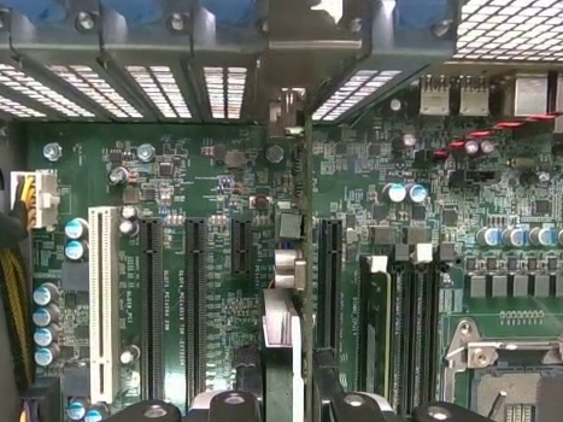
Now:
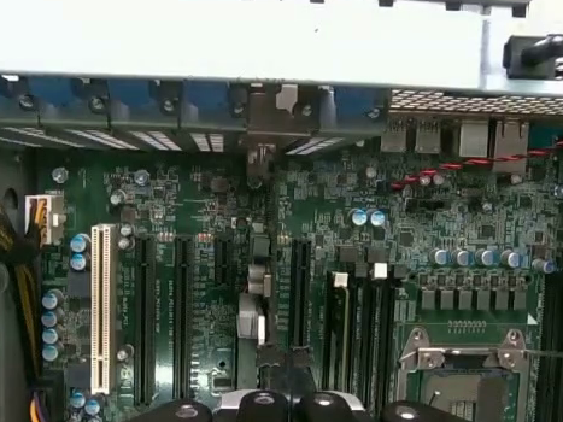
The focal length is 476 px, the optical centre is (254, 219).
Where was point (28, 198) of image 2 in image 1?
[14, 174]
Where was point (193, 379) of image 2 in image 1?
[209, 383]
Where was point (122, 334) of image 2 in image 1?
[126, 333]
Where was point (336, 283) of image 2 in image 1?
[374, 269]
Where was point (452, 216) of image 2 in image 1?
[502, 190]
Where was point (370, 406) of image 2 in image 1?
[412, 410]
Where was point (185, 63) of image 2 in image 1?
out of view
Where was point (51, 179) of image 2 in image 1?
[42, 156]
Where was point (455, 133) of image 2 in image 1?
[506, 92]
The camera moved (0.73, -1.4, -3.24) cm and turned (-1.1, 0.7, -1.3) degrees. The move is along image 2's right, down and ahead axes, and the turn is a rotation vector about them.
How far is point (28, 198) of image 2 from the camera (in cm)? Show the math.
Same point in image 1: (14, 174)
Lens distortion: small
Without the rotation = (14, 174) rotated by (1.1, -0.7, 1.3) degrees = (7, 159)
Shift in y = 159 - 198 = -39 px
Pixels from centre = 159 - 219 = -60 px
Depth = (focal length * move down - pixels from centre * move ahead) / shift = (476 * (-1.4) - (-60) * (-3.24)) / (-39) = (-666.4 - 194.4) / (-39) = -860.8 / (-39) = 22.1 cm
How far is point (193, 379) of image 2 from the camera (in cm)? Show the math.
Same point in image 1: (209, 383)
Lens distortion: small
Without the rotation = (209, 383) rotated by (1.1, -0.7, 1.3) degrees = (200, 372)
Shift in x = 200 - 193 = 7 px, too small to triangulate
Estimated depth: about 25.3 cm
